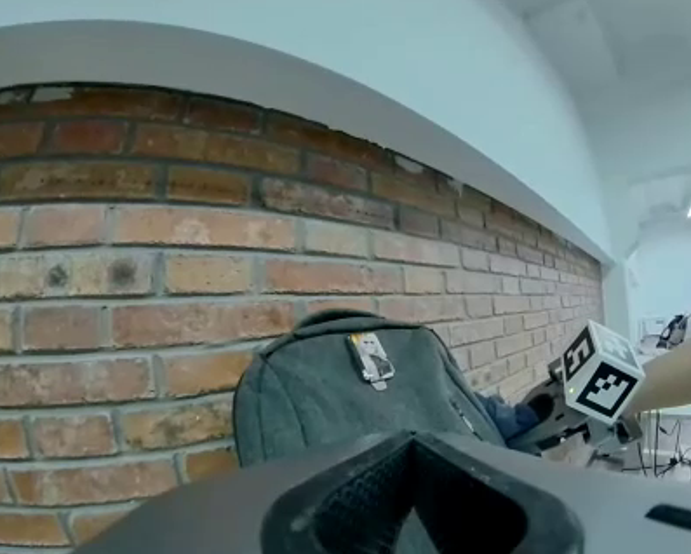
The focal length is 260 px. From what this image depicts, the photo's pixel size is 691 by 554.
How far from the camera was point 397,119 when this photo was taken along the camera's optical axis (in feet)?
1.192

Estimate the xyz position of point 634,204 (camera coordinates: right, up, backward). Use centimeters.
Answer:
(210.0, 63.9, -121.2)

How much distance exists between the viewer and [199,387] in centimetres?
29.3

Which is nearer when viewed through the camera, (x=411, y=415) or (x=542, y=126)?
(x=411, y=415)

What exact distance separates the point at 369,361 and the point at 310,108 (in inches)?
13.81

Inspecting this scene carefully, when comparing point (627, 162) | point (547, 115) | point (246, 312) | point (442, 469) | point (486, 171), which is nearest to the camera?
point (442, 469)

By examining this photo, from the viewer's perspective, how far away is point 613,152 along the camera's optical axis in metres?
1.333

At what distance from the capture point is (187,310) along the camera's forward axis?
305mm

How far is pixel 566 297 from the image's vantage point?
0.907 meters

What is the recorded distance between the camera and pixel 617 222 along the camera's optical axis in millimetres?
1328

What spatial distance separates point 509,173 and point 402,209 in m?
0.247

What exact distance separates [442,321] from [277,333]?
323 millimetres

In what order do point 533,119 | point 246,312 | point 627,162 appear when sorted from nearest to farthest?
point 246,312 < point 533,119 < point 627,162

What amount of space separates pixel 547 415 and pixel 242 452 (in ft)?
1.117

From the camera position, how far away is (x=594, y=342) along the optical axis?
0.589 feet

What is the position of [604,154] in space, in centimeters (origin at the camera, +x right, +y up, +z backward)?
(201.0, 110.1, -139.8)

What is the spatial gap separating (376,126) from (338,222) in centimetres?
16.1

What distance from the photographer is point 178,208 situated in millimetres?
318

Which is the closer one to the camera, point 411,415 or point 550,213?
point 411,415

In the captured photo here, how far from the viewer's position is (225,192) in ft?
1.141

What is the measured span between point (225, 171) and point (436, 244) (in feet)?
1.306

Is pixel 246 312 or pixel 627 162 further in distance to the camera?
pixel 627 162

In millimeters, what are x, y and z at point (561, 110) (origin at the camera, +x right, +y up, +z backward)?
(941, 826, -863)
